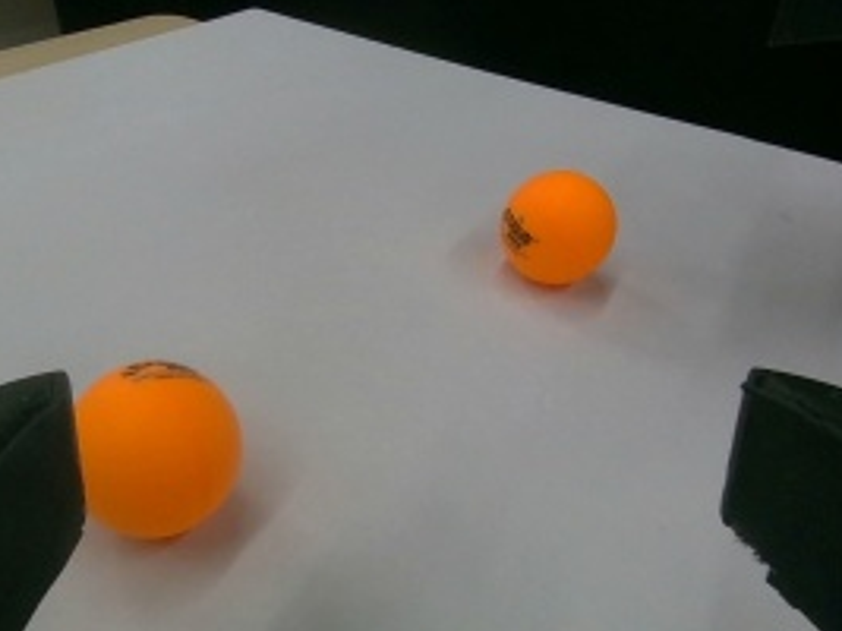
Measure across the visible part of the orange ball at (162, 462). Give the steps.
True span ≈ 3.8 cm
Opposite edges: (150, 361), (171, 533)
Apparent span = sqrt((171 - 150)^2 + (533 - 361)^2) = 173 px
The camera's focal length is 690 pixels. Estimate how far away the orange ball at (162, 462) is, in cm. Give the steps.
Depth = focal length * true span / apparent span = 690 * 3.8 / 173 = 15.2 cm
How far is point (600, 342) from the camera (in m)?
0.233
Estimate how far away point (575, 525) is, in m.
0.174
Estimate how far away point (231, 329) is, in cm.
22.6
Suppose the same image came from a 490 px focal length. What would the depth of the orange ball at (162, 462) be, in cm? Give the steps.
Depth = focal length * true span / apparent span = 490 * 3.8 / 173 = 10.8 cm
